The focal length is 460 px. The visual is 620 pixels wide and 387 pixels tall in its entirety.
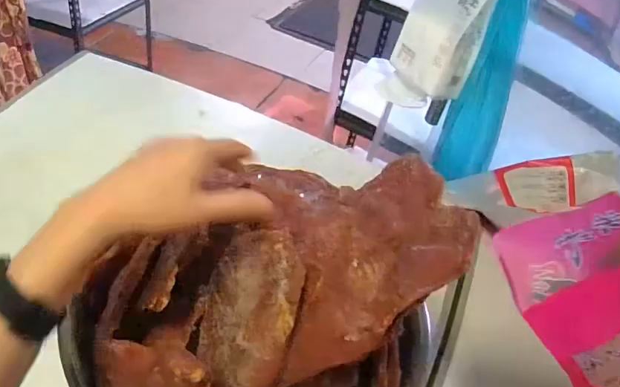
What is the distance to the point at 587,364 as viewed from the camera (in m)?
0.245

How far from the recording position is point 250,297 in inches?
12.85

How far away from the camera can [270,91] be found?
2.350 metres

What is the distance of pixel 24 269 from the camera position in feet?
0.760

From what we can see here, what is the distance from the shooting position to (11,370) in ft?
0.706

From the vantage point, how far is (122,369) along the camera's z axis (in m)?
0.310

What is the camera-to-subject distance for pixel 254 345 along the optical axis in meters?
0.309

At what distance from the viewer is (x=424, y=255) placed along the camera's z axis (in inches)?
13.24

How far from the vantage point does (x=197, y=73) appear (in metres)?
2.344
